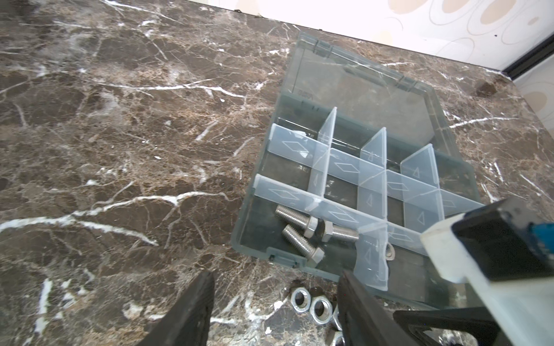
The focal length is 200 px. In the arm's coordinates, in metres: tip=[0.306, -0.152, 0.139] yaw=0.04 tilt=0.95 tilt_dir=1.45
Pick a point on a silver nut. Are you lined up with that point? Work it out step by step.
Silver nut: at (324, 317)
Spot straight below the gripper: (246, 281)
Error right in the image ≈ 0.083 m
Error up in the image ≈ -0.033 m
Image right, in the arm's axes = (cos(yaw), sin(yaw)) = (cos(0.04), sin(0.04)) = (0.999, 0.040)
Image up, in the arm's axes = (-sin(yaw), cos(yaw)) = (-0.040, 0.999)
Move = error right × image right + error up × image up = 0.083 × (0.999, 0.040) + (-0.033) × (-0.040, 0.999) = (0.084, -0.030) m
Target = tip + move = (0.306, -0.152) + (0.084, -0.030) = (0.390, -0.182) m
Distance to move = √(0.084² + (-0.030)²) = 0.089 m
Lined up (within 0.02 m)? 0.089 ≥ 0.02, so no
